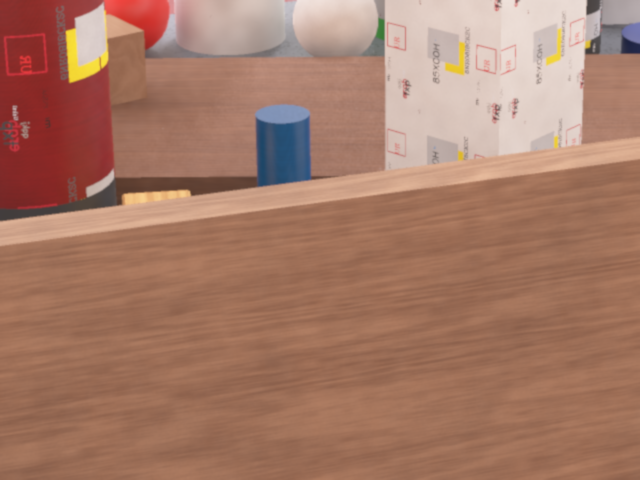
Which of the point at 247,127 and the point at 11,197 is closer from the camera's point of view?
the point at 11,197

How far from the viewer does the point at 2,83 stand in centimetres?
101.1

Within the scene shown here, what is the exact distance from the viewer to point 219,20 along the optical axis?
1.377m

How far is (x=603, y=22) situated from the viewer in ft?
4.669

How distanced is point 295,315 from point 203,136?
507mm

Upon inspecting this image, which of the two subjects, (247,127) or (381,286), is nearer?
(381,286)

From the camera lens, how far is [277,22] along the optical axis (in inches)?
55.03

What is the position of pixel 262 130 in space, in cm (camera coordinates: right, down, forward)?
(-3.0, -5.7, 107.3)

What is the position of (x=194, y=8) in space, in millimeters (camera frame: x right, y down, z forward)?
(-85, -156, 1381)

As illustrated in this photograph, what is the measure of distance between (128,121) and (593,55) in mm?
311

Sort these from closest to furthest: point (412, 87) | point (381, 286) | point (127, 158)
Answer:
point (381, 286) < point (412, 87) < point (127, 158)

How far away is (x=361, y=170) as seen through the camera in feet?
3.743

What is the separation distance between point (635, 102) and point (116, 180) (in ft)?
1.060

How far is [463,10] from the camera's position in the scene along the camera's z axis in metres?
0.988

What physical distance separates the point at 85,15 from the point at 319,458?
0.369 metres

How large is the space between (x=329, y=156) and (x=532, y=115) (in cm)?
17.8

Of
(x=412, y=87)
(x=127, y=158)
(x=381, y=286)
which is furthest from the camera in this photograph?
(x=127, y=158)

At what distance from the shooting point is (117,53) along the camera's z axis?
1236 mm

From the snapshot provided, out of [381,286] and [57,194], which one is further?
[57,194]

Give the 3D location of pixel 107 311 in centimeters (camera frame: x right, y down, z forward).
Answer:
(-7.0, 2.4, 67.6)

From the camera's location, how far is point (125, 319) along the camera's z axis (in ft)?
2.228

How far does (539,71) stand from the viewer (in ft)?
3.311
